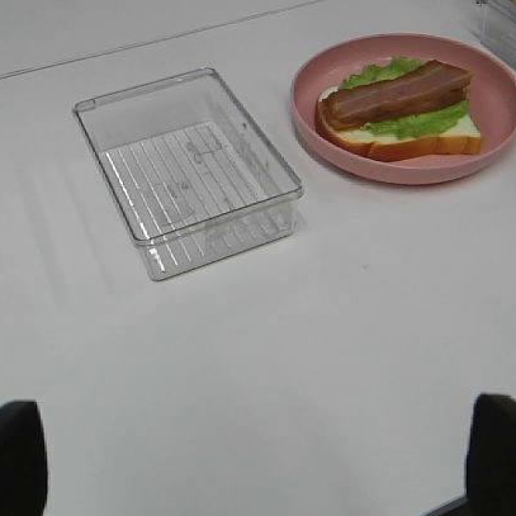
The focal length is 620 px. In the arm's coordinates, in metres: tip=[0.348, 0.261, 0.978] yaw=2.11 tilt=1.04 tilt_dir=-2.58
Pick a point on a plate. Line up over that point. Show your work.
Plate: at (410, 173)
Where the gripper would land: below the image
Offset right in the image ≈ 0.124 m
Offset up in the image ≈ 0.338 m
Image right, in the arm's axes = (cos(yaw), sin(yaw)) = (cos(2.11), sin(2.11)) = (-0.513, 0.858)
Image up, in the arm's axes = (-sin(yaw), cos(yaw)) = (-0.858, -0.513)
Move = offset right * image right + offset up * image up = 0.124 * (-0.513, 0.858) + 0.338 * (-0.858, -0.513) = (-0.354, -0.067) m
New position = tip + move = (0.348, 0.261) + (-0.354, -0.067) = (-0.006, 0.194) m
Distance to move = sqrt((-0.354)^2 + (-0.067)^2) = 0.360 m
Lined up before moving (within 0.02 m)? 0.360 >= 0.02, so no
